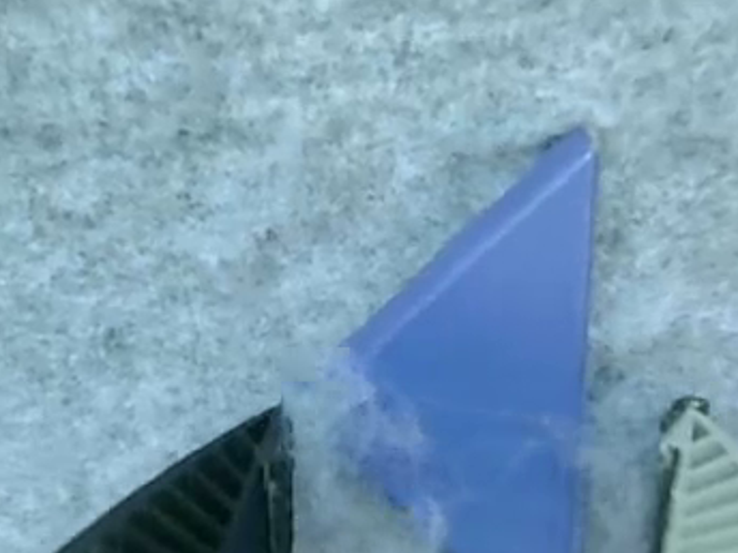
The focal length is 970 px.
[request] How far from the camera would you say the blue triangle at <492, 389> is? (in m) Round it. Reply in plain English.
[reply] In this image, the depth of the blue triangle at <492, 389> is roughly 0.11 m.
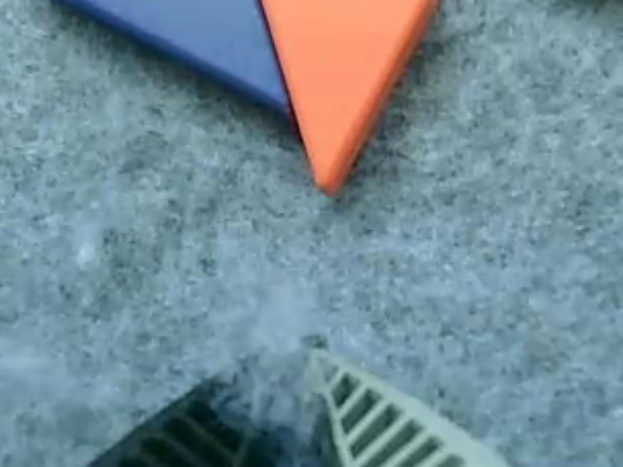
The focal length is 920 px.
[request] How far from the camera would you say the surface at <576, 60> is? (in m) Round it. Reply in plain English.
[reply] In this image, the depth of the surface at <576, 60> is roughly 0.13 m.
